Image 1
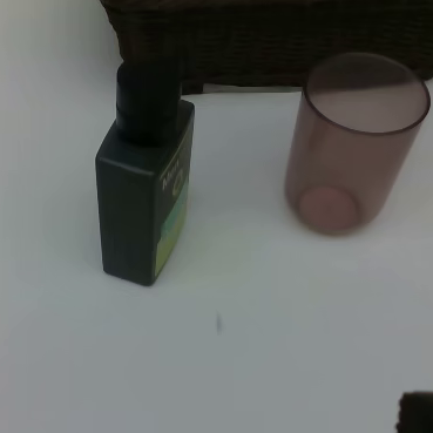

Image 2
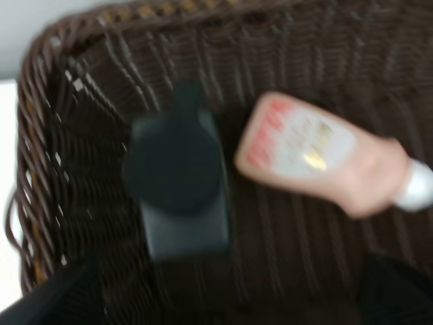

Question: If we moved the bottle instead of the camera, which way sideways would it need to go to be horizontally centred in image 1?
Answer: right

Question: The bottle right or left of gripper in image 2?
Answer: right

